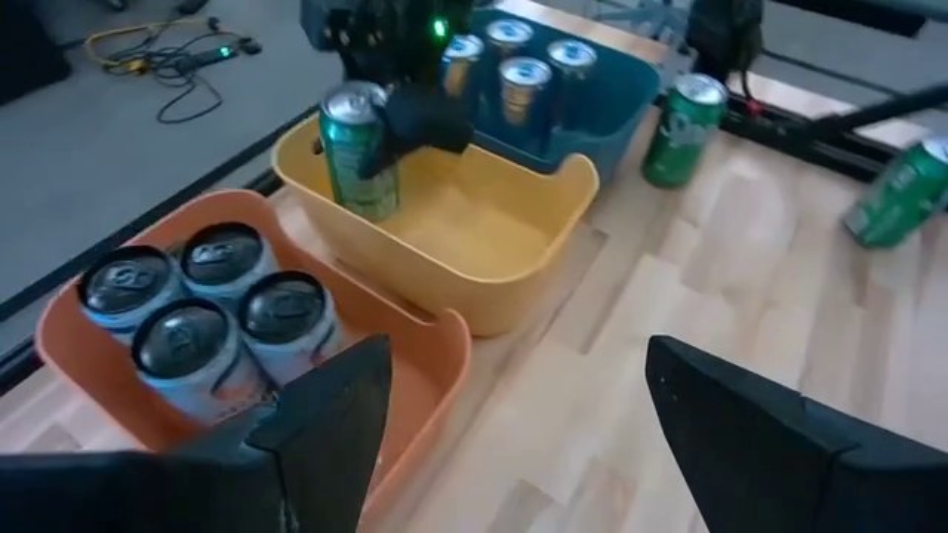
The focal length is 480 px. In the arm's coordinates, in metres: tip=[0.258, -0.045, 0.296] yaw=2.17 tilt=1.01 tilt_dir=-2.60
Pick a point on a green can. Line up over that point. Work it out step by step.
Green can: at (353, 148)
Spot straight below the gripper: below the image
Offset right in the image ≈ -0.100 m
Offset up in the image ≈ 0.269 m
Image right, in the arm's axes = (cos(yaw), sin(yaw)) = (cos(2.17), sin(2.17)) = (-0.564, 0.826)
Image up, in the arm's axes = (-sin(yaw), cos(yaw)) = (-0.826, -0.564)
Move = offset right × image right + offset up × image up = -0.100 × (-0.564, 0.826) + 0.269 × (-0.826, -0.564) = (-0.166, -0.234) m
Goal = tip + move = (0.258, -0.045) + (-0.166, -0.234) = (0.092, -0.279) m
Distance to move = √((-0.166)² + (-0.234)²) = 0.287 m
Lined up before the move (within 0.02 m)? 0.287 ≥ 0.02, so no
